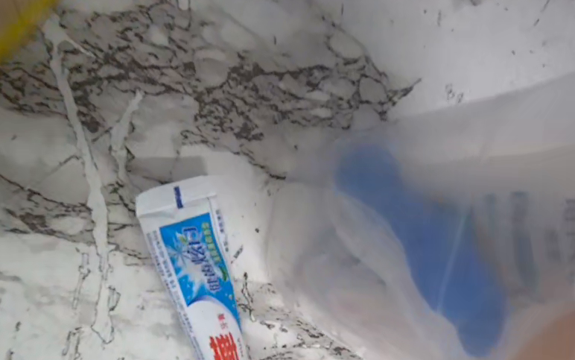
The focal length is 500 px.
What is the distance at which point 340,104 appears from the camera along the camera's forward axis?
18.9 centimetres

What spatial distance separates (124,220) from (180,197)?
20 mm

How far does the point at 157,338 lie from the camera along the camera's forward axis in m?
0.159

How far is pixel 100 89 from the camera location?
0.155 m

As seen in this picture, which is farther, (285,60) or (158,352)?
(285,60)

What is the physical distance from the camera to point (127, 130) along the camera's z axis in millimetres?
158

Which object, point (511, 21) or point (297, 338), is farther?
point (511, 21)

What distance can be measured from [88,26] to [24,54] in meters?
0.019

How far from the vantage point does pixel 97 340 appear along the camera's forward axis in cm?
15.1

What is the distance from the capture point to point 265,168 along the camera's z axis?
0.583 ft

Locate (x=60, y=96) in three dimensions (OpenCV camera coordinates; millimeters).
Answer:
(-66, -21, 150)

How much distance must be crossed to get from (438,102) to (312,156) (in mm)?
59

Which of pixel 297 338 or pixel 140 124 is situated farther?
pixel 297 338

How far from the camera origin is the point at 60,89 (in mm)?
150

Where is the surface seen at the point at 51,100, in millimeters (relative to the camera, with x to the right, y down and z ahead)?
(-68, -20, 149)

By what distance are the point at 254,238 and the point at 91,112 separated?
0.209 ft

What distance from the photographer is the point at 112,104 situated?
0.156 meters
